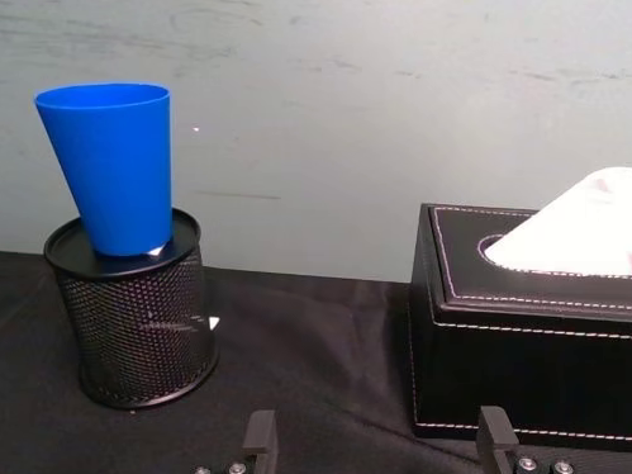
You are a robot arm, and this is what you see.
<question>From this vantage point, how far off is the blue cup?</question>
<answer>227 millimeters</answer>
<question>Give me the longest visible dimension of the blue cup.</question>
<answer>92 millimeters</answer>
